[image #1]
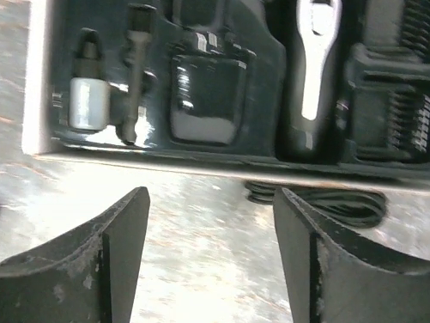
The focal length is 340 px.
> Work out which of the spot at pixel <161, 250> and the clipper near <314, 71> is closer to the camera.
The clipper near <314, 71> is in front.
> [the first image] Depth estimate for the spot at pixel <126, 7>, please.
It's about 7.9 inches away.
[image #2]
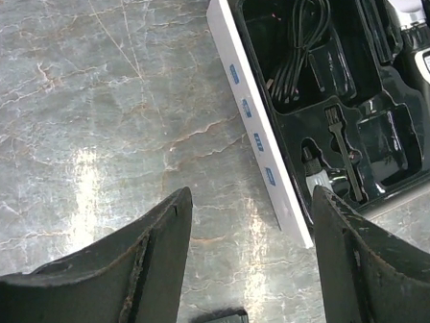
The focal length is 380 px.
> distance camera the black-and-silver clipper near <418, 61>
I'd estimate 12.2 inches.
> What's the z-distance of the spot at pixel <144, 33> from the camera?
About 12.6 inches.
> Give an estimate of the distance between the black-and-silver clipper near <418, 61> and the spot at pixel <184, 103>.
8.2 inches
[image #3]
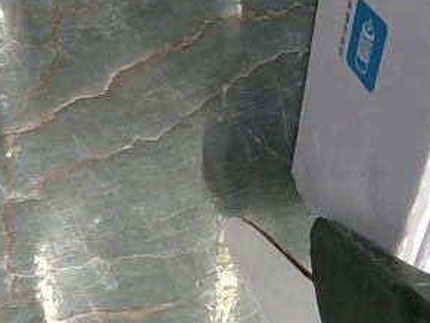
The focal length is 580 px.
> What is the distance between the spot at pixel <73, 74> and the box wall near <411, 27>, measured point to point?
About 3.3 inches apart.
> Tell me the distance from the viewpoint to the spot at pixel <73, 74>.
Roughly 5.9 inches from the viewpoint.
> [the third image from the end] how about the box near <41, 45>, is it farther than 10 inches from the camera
No.
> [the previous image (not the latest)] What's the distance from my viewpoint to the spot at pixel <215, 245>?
Roughly 13.2 inches from the viewpoint.
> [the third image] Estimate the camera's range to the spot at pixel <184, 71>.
Estimated at 6.2 inches.
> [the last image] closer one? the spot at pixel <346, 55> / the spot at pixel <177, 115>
the spot at pixel <346, 55>
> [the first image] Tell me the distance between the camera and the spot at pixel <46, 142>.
It's about 8.1 inches away.
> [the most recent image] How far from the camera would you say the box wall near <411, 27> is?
4.3 inches from the camera.
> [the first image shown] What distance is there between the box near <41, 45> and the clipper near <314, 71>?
I get 6.5 inches.
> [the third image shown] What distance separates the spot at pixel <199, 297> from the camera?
It's 8.5 inches away.
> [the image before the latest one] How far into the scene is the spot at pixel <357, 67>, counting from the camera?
Looks like 12.6 inches.
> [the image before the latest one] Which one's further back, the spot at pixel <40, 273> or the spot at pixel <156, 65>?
I'd go with the spot at pixel <156, 65>.
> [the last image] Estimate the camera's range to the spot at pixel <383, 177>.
5.0 inches from the camera.
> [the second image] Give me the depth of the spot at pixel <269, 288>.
13.6 inches, roughly.
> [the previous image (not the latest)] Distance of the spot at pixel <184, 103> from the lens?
It's roughly 12.9 inches from the lens.
